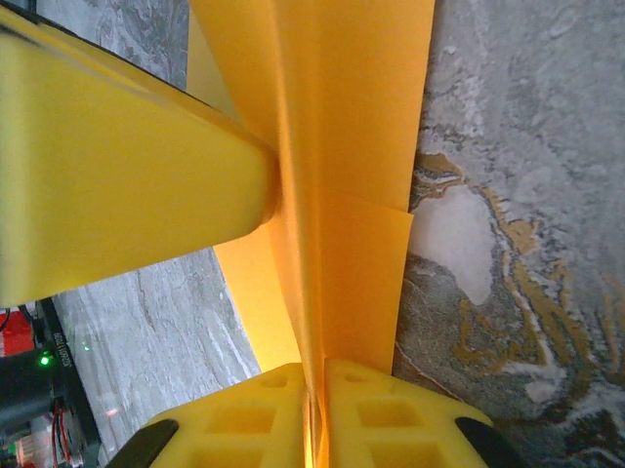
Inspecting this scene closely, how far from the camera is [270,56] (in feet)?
0.307

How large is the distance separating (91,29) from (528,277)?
251 millimetres

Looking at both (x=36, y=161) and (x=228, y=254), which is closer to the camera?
(x=36, y=161)

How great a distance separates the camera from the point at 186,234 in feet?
0.202

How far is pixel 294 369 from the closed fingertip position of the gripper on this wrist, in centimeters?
1.2

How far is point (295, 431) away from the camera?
63mm

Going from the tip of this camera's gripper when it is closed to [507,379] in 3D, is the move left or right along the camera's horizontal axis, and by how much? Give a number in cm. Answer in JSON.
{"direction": "right", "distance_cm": 3.3}

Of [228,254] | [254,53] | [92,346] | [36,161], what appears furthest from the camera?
[92,346]

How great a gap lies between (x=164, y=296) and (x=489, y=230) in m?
0.150

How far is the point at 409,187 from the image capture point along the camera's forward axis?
0.076m

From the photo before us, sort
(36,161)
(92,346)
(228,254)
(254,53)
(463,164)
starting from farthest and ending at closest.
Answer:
(92,346)
(228,254)
(254,53)
(463,164)
(36,161)

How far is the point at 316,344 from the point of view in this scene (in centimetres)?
8.9

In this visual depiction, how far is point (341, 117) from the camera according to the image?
81mm

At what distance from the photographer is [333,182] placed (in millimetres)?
85

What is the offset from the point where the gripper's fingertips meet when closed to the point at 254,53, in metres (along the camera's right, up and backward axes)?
(-0.017, 0.083, -0.006)

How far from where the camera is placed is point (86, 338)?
11.71 inches

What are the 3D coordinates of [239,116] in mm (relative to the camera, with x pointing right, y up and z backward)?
(-22, 34, -111)

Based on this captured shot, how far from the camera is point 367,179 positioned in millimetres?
80

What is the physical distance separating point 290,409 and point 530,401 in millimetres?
41

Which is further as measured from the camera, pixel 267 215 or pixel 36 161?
pixel 267 215

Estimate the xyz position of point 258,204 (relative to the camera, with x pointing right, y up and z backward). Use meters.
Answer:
(-0.010, 0.005, -0.068)

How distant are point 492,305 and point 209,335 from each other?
0.110 meters

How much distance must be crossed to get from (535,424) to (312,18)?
0.088m

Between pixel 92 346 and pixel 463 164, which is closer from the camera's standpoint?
pixel 463 164

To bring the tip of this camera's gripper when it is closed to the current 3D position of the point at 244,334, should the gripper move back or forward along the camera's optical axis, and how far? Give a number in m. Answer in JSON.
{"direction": "forward", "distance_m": 0.035}

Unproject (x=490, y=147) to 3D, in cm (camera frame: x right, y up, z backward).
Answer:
(3.0, 1.5, -6.5)

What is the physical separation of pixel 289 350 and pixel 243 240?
0.117 feet
